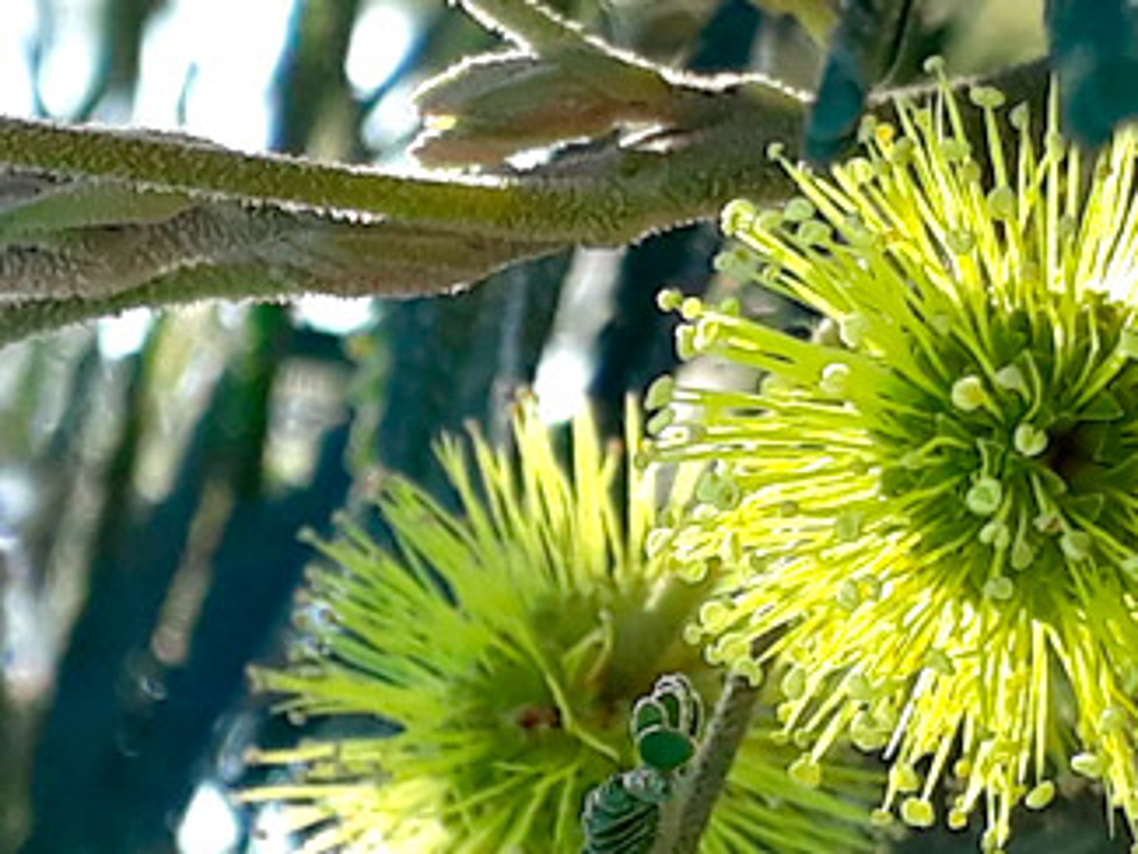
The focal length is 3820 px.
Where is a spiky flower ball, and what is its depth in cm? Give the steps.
Position in the image: (1031, 453)
Endpoints: (989, 852), (1080, 152)
Span in pixels = sqrt((1080 - 989)^2 + (852 - 152)^2) = 706 px
Physical span: about 1.2 cm
Distance = focal length * physical span / span in pixels = 3820 * 1.2 / 706 = 6.5 cm
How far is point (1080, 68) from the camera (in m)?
0.051
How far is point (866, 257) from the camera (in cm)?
6.4
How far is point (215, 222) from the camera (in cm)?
5.9
